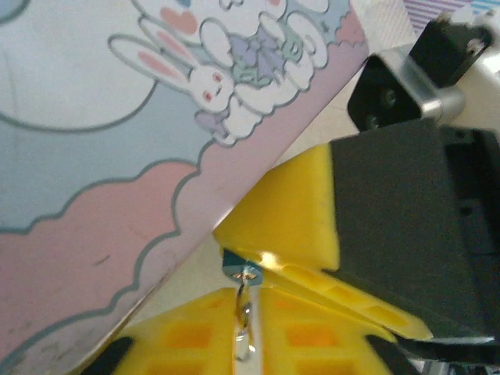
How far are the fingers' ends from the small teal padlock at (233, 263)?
1.5 cm.
